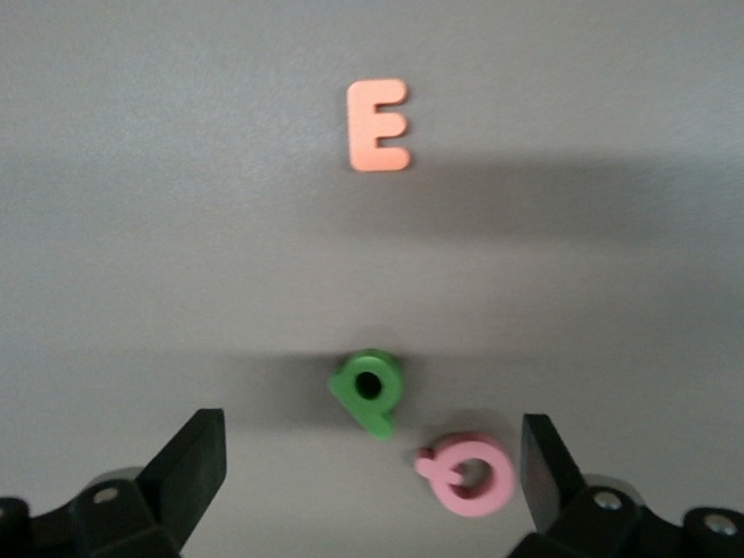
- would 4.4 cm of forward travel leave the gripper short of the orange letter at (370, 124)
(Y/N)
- N
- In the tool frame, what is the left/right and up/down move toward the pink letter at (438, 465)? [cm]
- 2.3 cm right and 2.8 cm down, roughly.
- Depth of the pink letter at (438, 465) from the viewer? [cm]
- It's roughly 20.1 cm from the lens.
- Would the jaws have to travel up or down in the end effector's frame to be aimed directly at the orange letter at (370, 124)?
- Go up.
